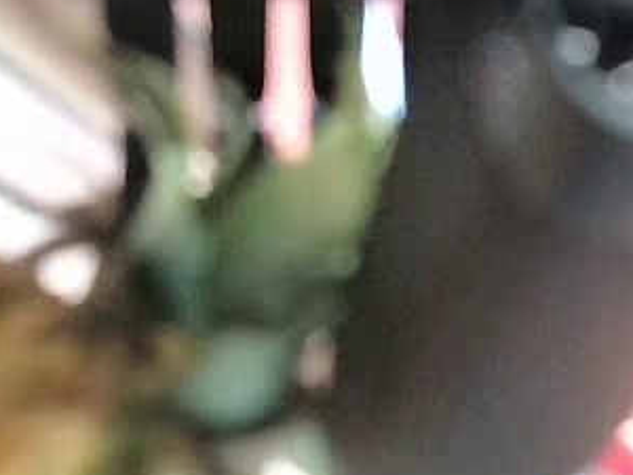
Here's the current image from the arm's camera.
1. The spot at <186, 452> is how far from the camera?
7.0 cm
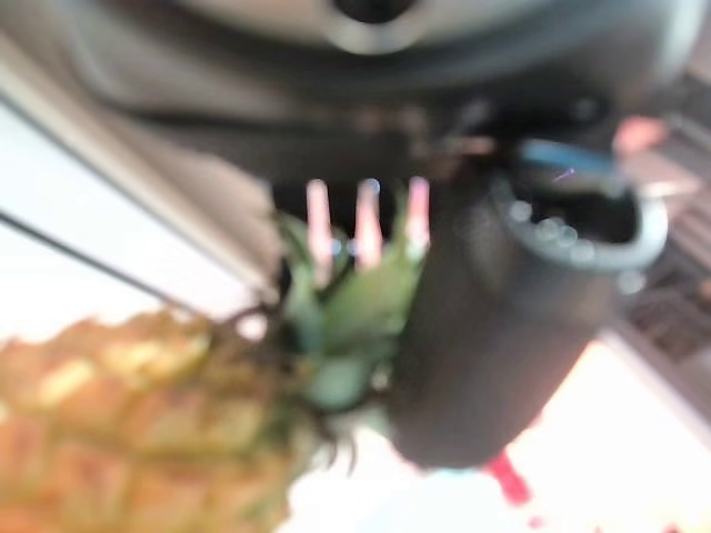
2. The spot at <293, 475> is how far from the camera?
7.1 cm
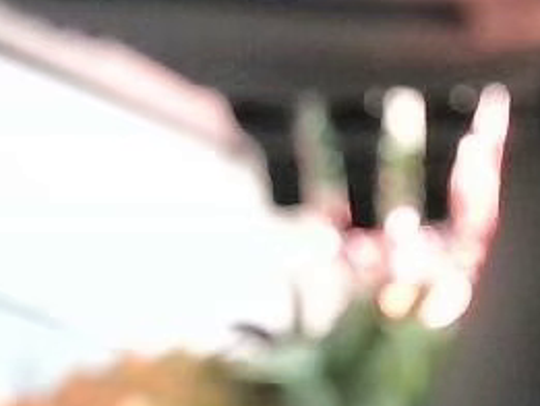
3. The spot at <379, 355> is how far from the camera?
14.3 cm
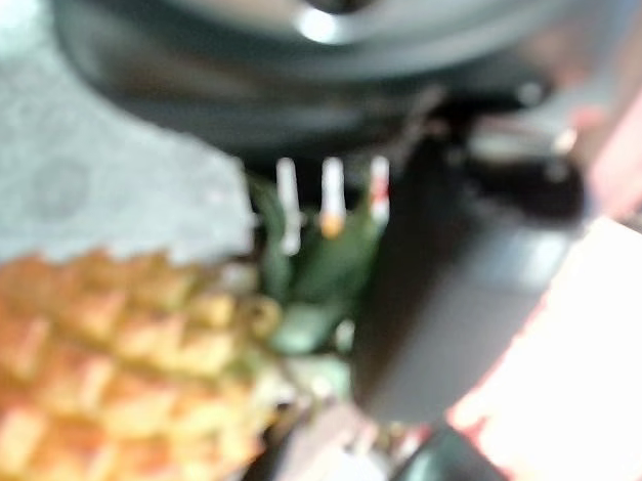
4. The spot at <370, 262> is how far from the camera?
8.3 cm
